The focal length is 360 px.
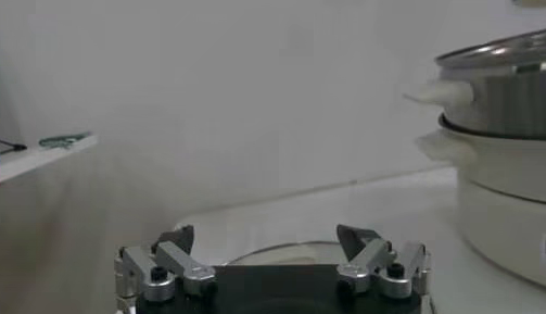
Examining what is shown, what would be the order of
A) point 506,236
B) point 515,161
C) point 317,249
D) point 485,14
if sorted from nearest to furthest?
point 515,161 < point 506,236 < point 317,249 < point 485,14

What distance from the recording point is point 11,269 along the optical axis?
2.643ft

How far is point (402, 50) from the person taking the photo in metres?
0.656

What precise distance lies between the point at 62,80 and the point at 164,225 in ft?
1.207

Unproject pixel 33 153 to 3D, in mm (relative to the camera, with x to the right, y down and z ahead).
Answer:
(-350, -5, 493)

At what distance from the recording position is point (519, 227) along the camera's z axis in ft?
1.127

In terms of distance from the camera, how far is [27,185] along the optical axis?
2.474 ft

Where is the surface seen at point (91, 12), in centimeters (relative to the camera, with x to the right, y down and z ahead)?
(-35.5, -28.2, 66.2)

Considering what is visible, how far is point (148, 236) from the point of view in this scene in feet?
2.523

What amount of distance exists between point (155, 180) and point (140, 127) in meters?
0.116

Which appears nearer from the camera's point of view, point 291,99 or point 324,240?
point 324,240

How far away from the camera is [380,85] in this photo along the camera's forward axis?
67.3cm

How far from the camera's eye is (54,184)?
0.751 meters

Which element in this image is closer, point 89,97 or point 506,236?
point 506,236

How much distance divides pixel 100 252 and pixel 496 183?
2.513 ft

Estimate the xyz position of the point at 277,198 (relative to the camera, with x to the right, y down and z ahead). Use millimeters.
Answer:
(7, 83, 728)

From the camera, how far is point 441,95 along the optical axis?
364 millimetres

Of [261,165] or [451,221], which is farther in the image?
[261,165]

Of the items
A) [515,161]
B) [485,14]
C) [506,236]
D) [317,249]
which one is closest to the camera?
[515,161]

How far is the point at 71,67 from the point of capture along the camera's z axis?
2.263 feet

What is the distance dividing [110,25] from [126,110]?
0.167 metres

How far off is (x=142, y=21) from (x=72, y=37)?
0.152 metres

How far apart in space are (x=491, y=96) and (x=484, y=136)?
3.8 centimetres
